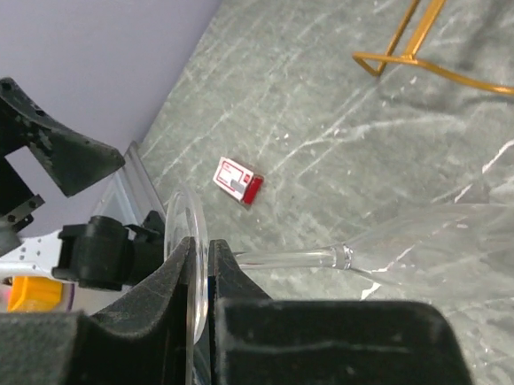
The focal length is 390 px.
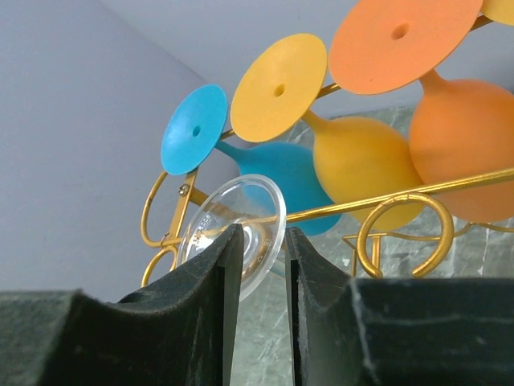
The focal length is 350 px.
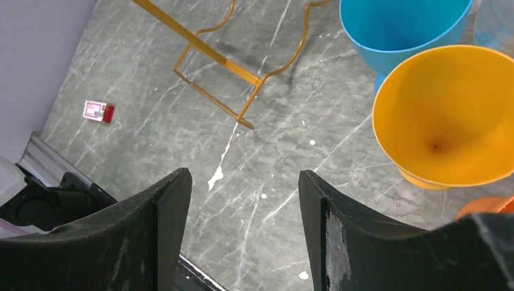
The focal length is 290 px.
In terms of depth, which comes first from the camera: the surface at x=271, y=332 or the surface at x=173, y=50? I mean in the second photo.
The surface at x=271, y=332.
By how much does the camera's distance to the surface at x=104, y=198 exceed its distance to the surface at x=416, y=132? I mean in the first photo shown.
411 millimetres.
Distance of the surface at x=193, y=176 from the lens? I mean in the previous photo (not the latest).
248 millimetres.
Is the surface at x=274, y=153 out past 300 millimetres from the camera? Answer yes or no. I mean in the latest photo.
Yes.
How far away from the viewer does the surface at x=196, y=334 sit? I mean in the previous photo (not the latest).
72 millimetres.
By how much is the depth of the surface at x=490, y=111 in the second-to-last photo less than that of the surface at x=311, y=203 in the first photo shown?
206 millimetres.
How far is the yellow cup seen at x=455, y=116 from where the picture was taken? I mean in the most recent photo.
228 millimetres.
